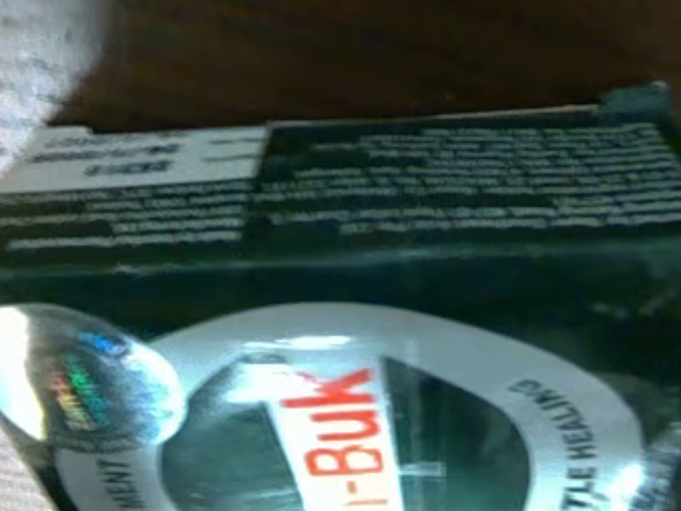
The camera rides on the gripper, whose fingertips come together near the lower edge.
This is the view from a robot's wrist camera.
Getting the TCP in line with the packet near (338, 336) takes 0.2 centimeters to the left and 4.6 centimeters up.
